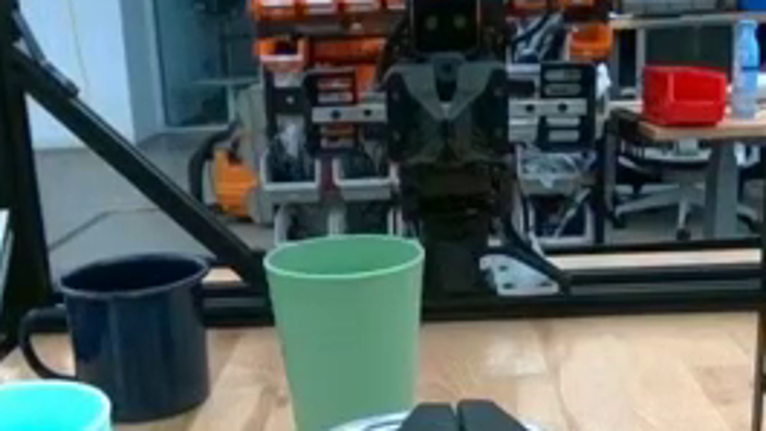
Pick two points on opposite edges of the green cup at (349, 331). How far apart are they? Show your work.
Actual span ≈ 7.2 cm
Edges: (282, 344), (419, 318)
Span in pixels = √((419 - 282)² + (344 - 318)²) = 139 px
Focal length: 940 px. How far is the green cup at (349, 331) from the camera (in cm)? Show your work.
Depth = focal length × actual span / span in pixels = 940 × 7.2 / 139 = 48.7 cm
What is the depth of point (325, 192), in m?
2.33
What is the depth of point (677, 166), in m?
4.14
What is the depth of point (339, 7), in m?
2.32
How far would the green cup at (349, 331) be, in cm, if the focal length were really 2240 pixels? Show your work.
Depth = focal length × actual span / span in pixels = 2240 × 7.2 / 139 = 116.0 cm
